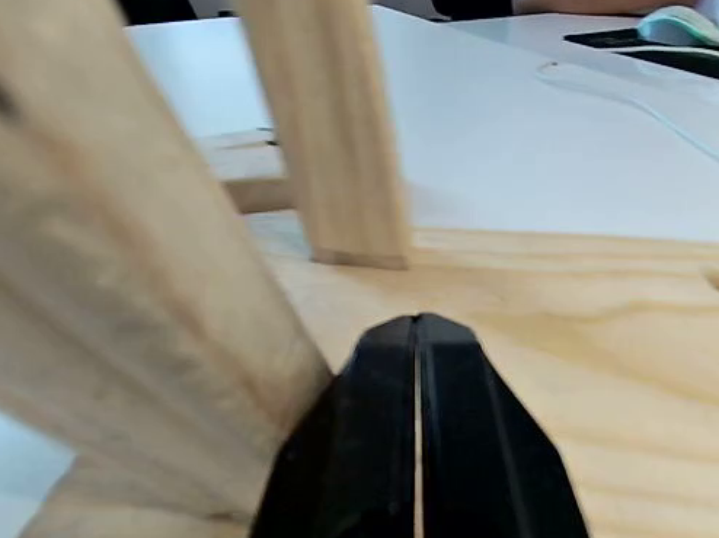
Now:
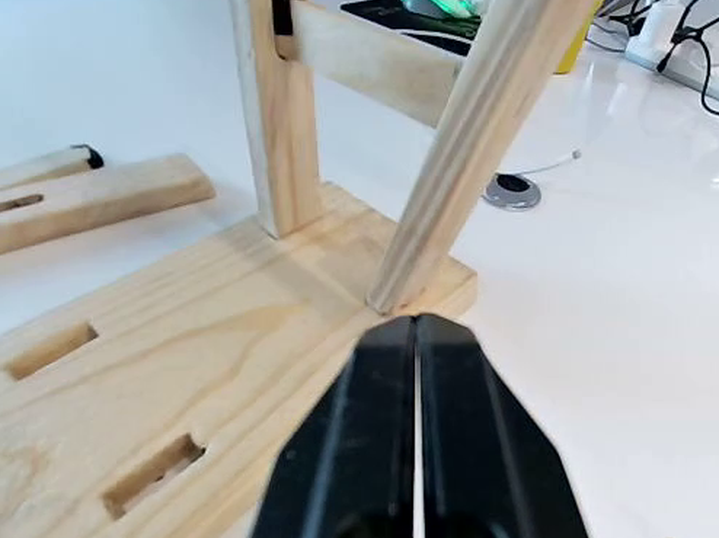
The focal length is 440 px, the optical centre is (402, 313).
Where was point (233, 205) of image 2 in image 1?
[419, 206]
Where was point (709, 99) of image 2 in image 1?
out of view
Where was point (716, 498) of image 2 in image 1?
out of view
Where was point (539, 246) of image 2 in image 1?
out of view
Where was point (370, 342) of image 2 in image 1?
on the gripper
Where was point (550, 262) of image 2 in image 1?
out of view
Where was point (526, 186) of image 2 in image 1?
out of view
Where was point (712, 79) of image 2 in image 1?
out of view
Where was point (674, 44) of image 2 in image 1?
out of view
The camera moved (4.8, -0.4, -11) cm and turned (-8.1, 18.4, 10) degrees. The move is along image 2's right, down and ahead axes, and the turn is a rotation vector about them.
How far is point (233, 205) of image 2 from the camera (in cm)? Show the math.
In image 1: (419, 206)
Lens distortion: small
With the camera's turn undone = (419, 206) rotated by (8.1, -18.4, -10) degrees = (245, 142)
Parallax in y = 142 - 205 = -63 px
Pixels from centre = 142 - 313 = -171 px
Depth = (focal length * move down - pixels from centre * move ahead) / parallax = (440 * (-0.4) - (-171) * (-11)) / (-63) = (-176 - 1881) / (-63) = -2057 / (-63) = 32.7 cm
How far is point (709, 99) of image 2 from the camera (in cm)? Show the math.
In image 1: out of view, so can't triangulate
Depth ≈ 58.0 cm
